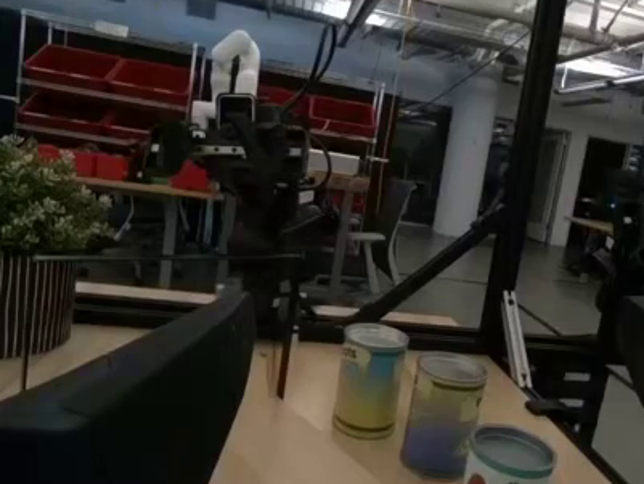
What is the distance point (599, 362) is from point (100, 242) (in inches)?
30.13

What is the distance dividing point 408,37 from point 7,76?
10.868ft

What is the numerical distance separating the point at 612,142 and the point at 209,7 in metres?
3.878

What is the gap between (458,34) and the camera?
464.9 centimetres

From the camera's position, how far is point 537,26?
2.296 ft

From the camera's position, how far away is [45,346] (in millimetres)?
644

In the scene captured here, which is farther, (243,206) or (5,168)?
(243,206)

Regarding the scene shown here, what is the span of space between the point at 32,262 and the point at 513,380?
610 millimetres

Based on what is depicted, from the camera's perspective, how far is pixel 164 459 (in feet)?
0.249

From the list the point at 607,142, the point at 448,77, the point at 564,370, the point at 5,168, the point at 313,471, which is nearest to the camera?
the point at 313,471

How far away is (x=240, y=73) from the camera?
2531mm

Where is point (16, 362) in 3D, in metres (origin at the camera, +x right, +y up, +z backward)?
(-0.322, -0.128, -0.611)

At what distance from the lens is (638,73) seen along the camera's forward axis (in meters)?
4.163

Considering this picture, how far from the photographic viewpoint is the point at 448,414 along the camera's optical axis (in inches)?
17.67

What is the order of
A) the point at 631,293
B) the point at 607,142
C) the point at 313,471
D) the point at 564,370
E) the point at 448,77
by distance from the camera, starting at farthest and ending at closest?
the point at 448,77 > the point at 607,142 > the point at 564,370 > the point at 631,293 > the point at 313,471

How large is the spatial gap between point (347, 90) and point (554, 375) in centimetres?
422.1

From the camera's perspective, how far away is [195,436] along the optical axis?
8.4 cm

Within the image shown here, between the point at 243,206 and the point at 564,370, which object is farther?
the point at 564,370

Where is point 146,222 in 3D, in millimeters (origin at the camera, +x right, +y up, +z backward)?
(-1125, 129, -3615)

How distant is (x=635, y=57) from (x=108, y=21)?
4.655 meters

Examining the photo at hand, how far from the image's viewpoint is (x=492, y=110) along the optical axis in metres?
4.837

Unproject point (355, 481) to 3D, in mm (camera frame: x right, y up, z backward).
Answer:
(25, -169, -370)
